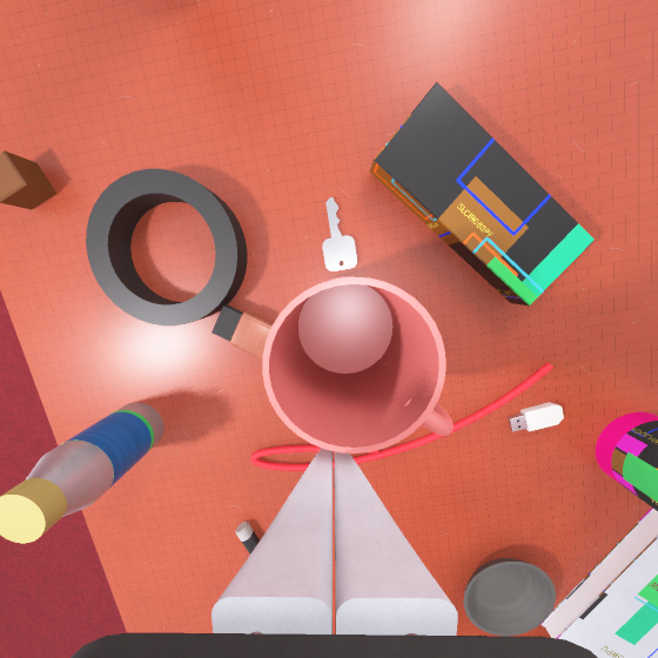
1. Give the depth of the mug located at (356, 366) relative to the camera.
[A] 240 millimetres
[B] 815 millimetres
[C] 443 millimetres
[D] 131 millimetres
[A]
2. What's the camera's distance to pixel (615, 578)?
[A] 259 millimetres
[B] 175 millimetres
[A]
3. Estimate how far from the lens pixel (156, 208) is.
[A] 226 millimetres
[B] 108 millimetres
[C] 52 millimetres
[A]
